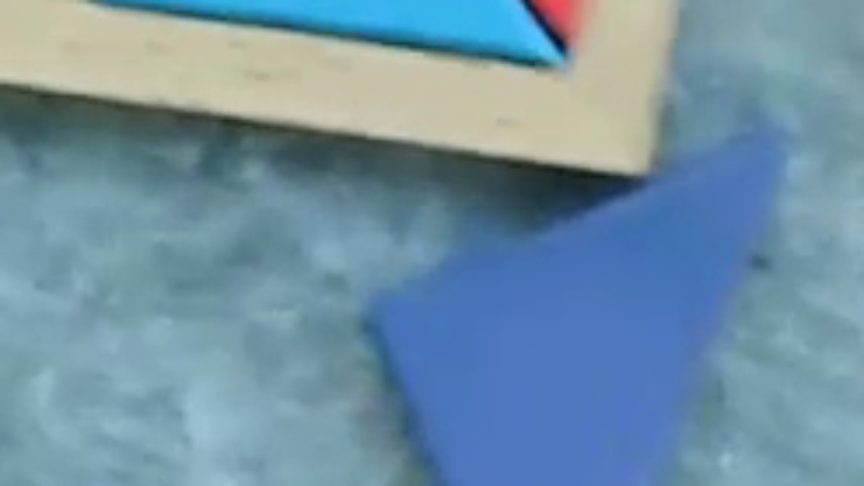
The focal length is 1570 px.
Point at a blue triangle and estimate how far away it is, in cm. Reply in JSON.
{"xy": [543, 358], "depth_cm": 16.0}
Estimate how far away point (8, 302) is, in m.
0.172
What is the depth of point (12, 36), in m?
0.161
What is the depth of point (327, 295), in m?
0.170
